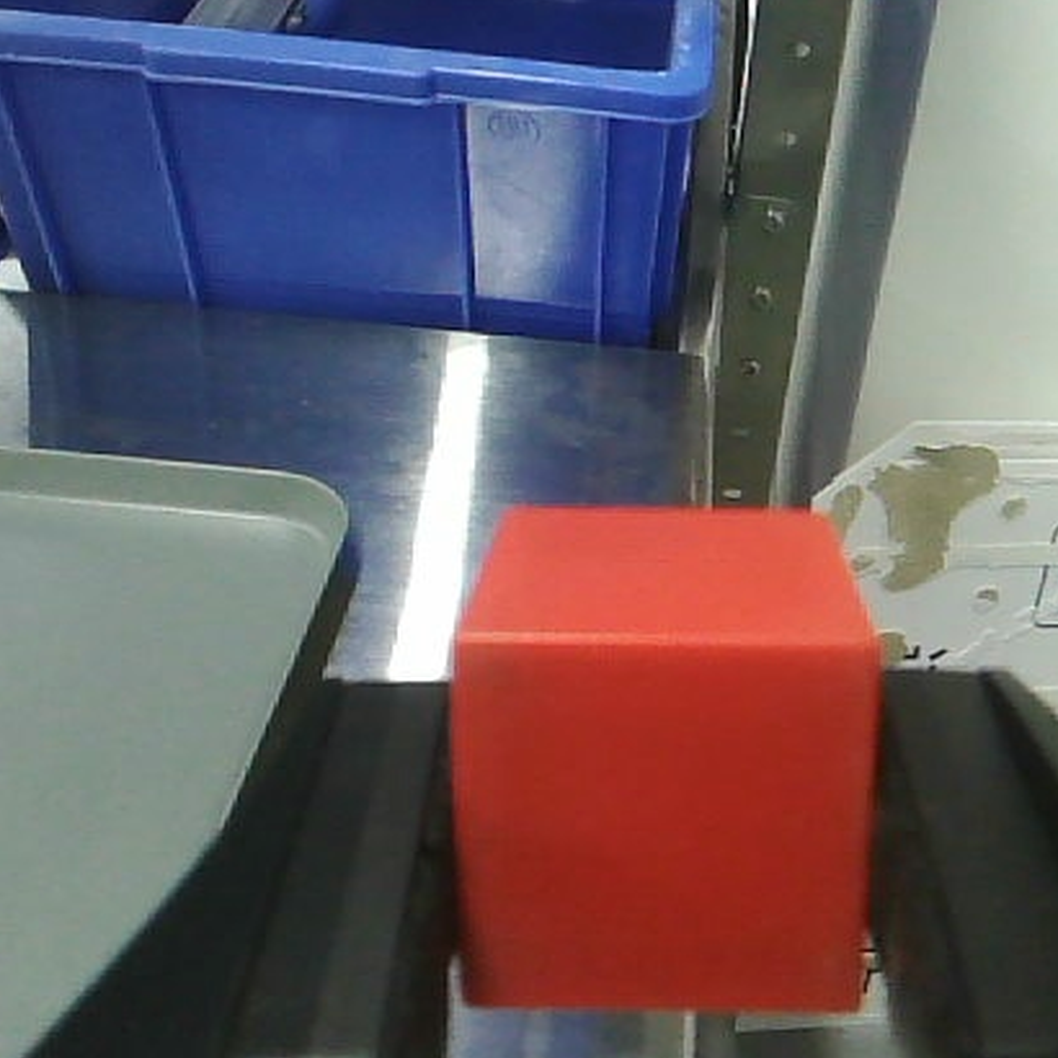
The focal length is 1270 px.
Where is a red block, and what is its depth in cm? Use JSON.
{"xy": [667, 685], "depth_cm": 9.4}
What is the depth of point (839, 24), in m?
0.653
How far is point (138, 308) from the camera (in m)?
0.606
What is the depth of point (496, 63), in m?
0.529
